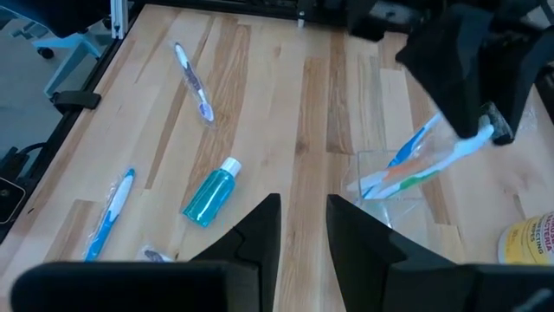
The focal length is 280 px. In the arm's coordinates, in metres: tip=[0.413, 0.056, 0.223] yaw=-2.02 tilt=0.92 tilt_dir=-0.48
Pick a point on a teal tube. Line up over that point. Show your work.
Teal tube: pixel (210, 195)
Spot straight below the gripper: (276, 286)
Error right in the image ≈ -0.081 m
Error up in the image ≈ 0.096 m
Image right, in the arm's axes = (cos(yaw), sin(yaw)) = (cos(-2.02), sin(-2.02)) = (-0.434, -0.901)
Image up, in the arm's axes = (-sin(yaw), cos(yaw)) = (0.901, -0.434)
Move = error right · image right + error up · image up = -0.081 · (-0.434, -0.901) + 0.096 · (0.901, -0.434) = (0.122, 0.031) m
Goal = tip + move = (0.413, 0.056) + (0.122, 0.031) = (0.535, 0.087) m
Distance to move = √(0.122² + 0.031²) = 0.126 m
Already lined up (within 0.02 m)? 0.126 ≥ 0.02, so no
